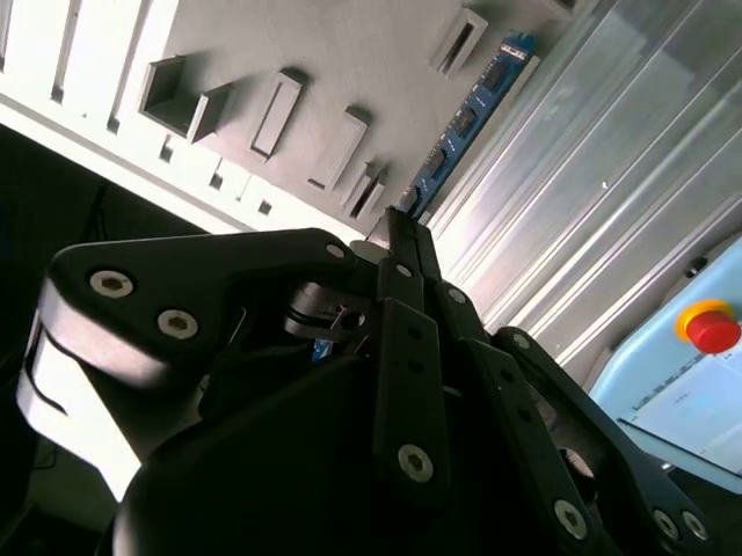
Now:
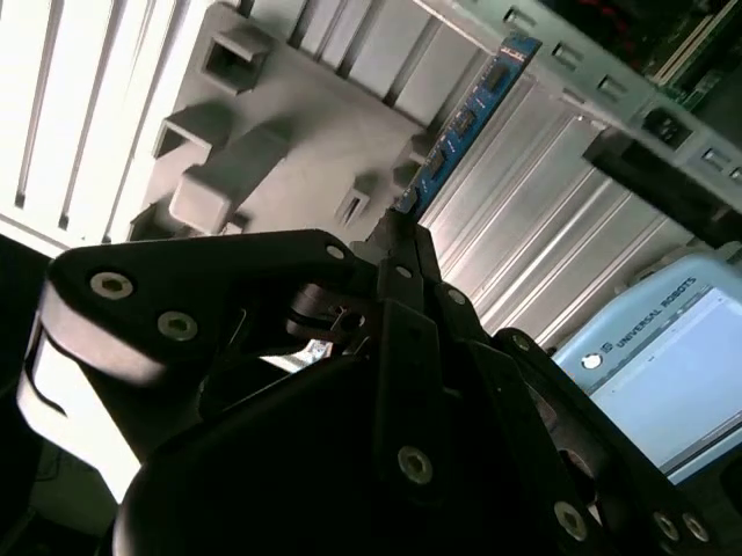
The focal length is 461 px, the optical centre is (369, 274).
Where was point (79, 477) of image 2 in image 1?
[79, 469]
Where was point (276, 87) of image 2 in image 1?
out of view
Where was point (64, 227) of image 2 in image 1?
[58, 101]
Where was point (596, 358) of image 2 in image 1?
out of view
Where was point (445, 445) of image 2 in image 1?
on the gripper
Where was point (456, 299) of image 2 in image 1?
on the gripper
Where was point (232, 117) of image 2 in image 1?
out of view
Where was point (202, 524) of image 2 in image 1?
on the gripper
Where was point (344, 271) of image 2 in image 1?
on the gripper
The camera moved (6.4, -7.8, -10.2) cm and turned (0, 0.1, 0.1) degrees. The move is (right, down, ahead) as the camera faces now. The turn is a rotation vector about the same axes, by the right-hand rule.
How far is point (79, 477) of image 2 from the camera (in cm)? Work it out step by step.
Match in image 1: (79, 469)
Lens distortion: small
Corrected for the turn = (79, 469) rotated by (0, -0.1, -0.1) degrees = (78, 470)
Shift in y = 470 - 477 = -7 px, too small to triangulate
Depth by eye ~ 178.3 cm
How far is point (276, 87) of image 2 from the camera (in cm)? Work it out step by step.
Match in image 1: out of view, so can't triangulate
Depth by eye ~ 33.8 cm
